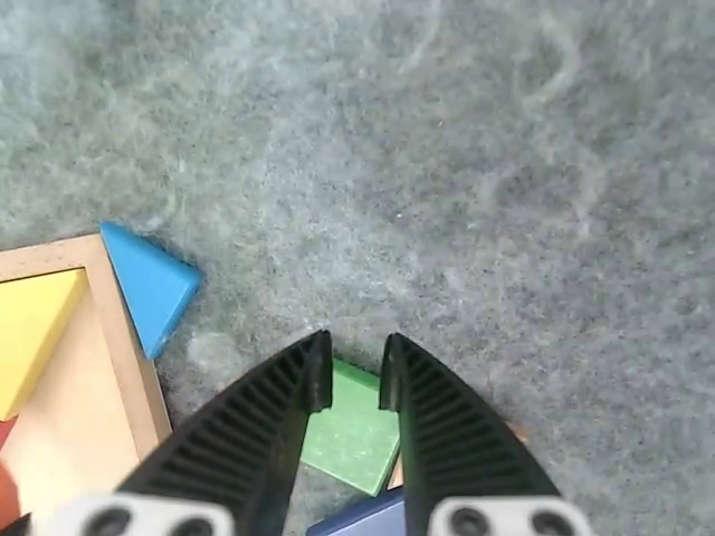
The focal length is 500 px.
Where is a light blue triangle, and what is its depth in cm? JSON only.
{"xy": [151, 285], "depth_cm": 16.6}
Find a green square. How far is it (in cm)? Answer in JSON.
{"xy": [352, 441], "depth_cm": 16.5}
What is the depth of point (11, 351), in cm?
18.2
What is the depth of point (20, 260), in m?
0.173
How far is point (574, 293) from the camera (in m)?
0.152
